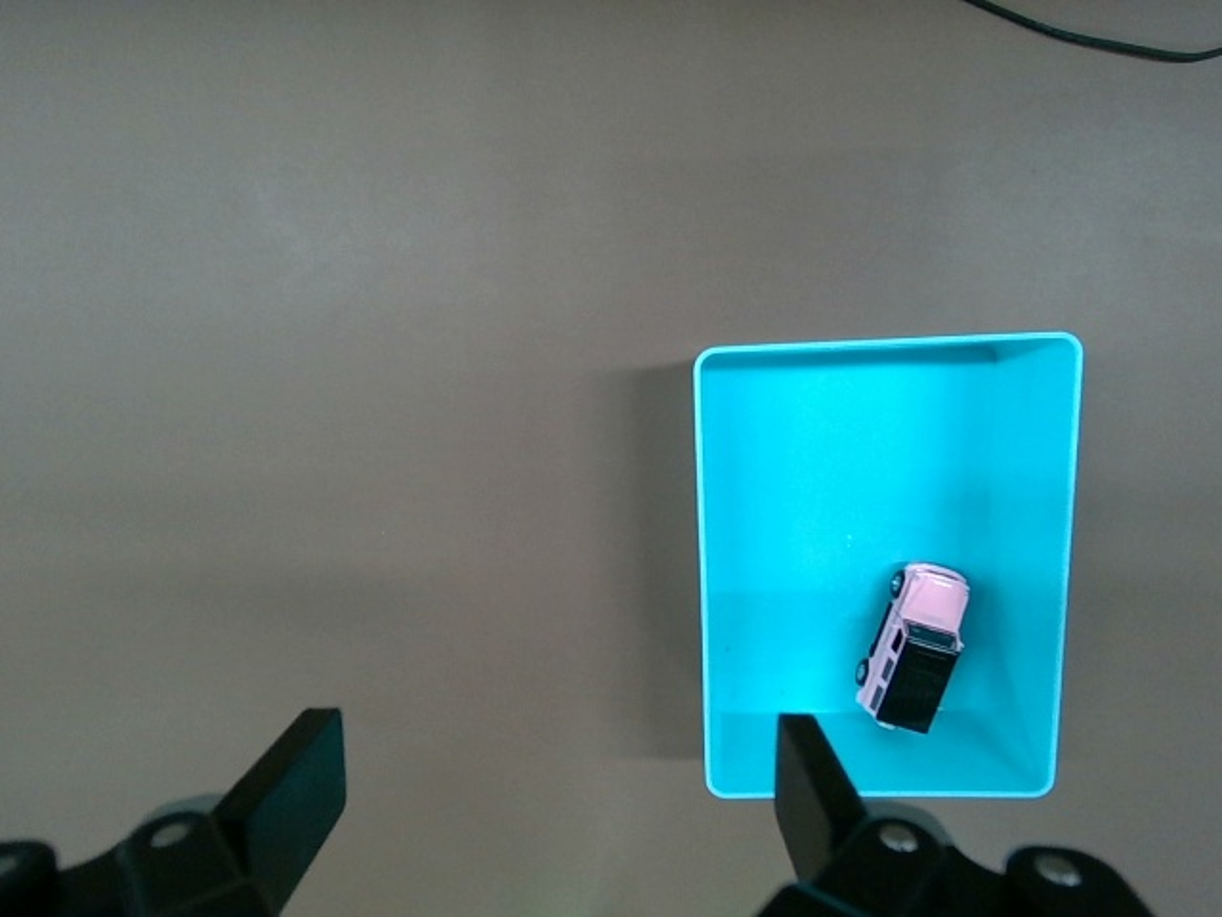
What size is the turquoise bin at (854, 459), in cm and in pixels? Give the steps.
True size ≈ 32.6 cm
Edges: (887, 341), (890, 796)
Size in the image = √((890 - 887)² + (796 - 341)²) = 455 px
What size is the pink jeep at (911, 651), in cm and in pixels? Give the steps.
True size ≈ 12.7 cm
Edges: (883, 725), (945, 568)
Size in the image = √((945 - 883)² + (725 - 568)²) = 169 px
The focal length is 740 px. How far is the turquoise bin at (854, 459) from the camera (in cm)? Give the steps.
Depth = focal length · true size / size in the image = 740 · 32.6 / 455 = 53.0 cm
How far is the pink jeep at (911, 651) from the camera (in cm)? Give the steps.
Depth = focal length · true size / size in the image = 740 · 12.7 / 169 = 55.6 cm
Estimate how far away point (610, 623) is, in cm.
61.2
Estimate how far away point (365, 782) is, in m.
0.658
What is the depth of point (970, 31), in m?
0.509
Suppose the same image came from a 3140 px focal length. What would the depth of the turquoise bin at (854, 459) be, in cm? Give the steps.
Depth = focal length · true size / size in the image = 3140 · 32.6 / 455 = 225.0 cm
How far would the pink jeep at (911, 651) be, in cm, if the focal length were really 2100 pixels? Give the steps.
Depth = focal length · true size / size in the image = 2100 · 12.7 / 169 = 157.8 cm
